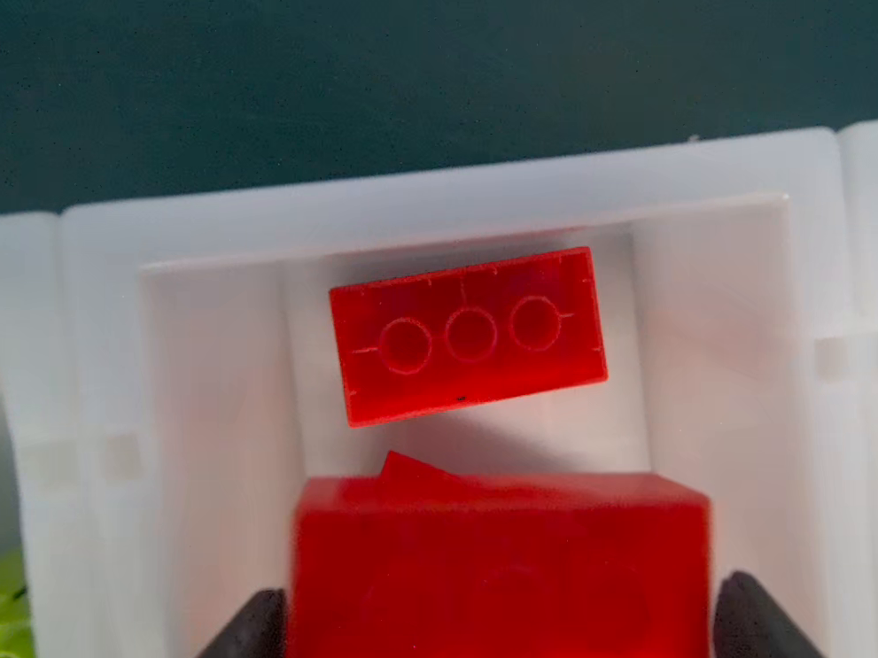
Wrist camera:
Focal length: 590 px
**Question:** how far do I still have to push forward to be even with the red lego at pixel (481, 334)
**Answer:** 58 mm

